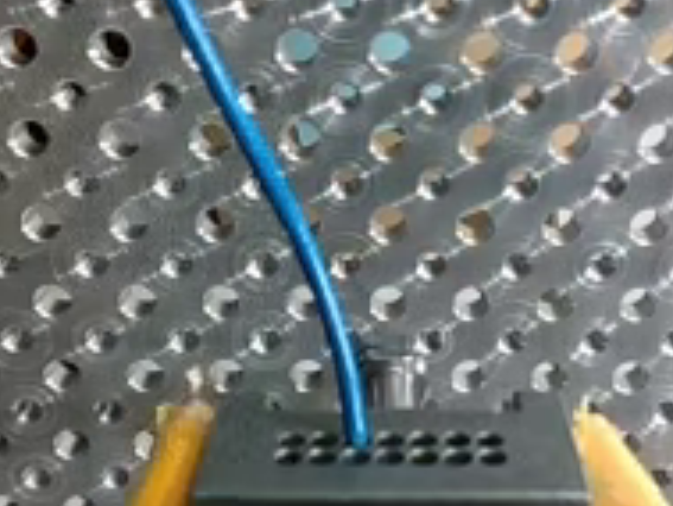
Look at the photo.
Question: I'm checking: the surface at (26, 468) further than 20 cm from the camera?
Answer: Yes

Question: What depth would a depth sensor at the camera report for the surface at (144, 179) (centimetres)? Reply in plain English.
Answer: The surface at (144, 179) sits about 24.6 cm away.

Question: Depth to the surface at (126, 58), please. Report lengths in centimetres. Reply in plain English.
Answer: 24.1 cm, roughly.

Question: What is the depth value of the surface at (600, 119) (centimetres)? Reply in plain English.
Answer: 23.8 cm or so.

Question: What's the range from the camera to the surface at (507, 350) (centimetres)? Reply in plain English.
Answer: About 26.1 cm from the camera.

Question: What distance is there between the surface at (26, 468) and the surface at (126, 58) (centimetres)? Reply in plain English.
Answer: 11.0 cm or so.

